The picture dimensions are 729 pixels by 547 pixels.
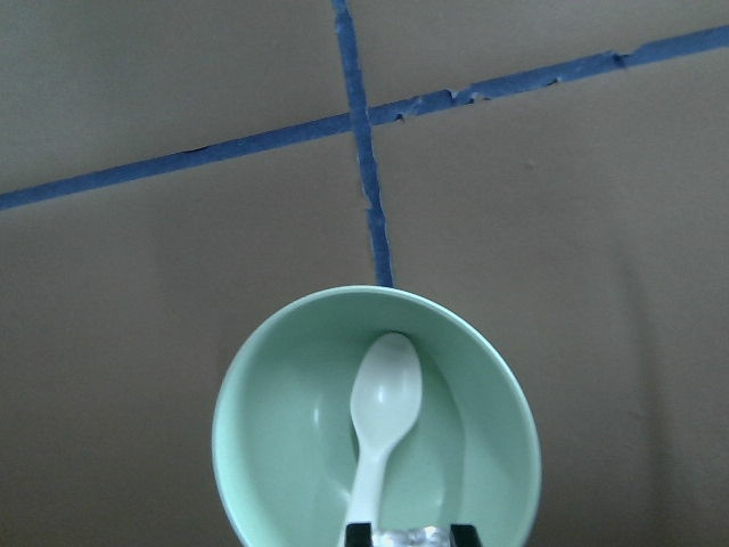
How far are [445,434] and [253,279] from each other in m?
0.129

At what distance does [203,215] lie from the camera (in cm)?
29.5

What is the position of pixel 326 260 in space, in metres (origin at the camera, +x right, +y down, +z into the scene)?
(-0.021, -0.006, 0.278)

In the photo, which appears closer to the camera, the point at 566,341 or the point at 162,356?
the point at 566,341

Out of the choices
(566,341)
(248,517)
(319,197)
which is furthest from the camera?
(319,197)

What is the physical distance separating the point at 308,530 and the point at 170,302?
14.3cm

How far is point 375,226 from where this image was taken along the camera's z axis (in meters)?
0.273

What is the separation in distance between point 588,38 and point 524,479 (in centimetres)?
20.4

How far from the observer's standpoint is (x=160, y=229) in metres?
0.301

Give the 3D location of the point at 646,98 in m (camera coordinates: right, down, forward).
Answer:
(0.132, -0.081, 0.247)

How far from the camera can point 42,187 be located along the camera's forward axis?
31.9 centimetres

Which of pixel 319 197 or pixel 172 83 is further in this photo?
pixel 172 83

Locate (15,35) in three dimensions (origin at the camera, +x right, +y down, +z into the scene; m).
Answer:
(-0.219, -0.147, 0.326)

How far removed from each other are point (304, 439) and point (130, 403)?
113mm

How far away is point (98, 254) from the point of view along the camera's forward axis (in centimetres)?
30.9

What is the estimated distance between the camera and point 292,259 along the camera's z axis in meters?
0.283

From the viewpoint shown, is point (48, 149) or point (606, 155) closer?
point (606, 155)

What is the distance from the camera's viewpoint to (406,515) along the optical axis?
25.2 cm

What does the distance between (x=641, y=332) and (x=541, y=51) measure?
5.62 inches

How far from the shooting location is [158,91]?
0.303m

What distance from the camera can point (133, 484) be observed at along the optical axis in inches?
11.85

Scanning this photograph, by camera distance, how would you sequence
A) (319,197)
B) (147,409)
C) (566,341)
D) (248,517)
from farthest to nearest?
(147,409), (319,197), (566,341), (248,517)

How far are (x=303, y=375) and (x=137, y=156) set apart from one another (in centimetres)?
16.2
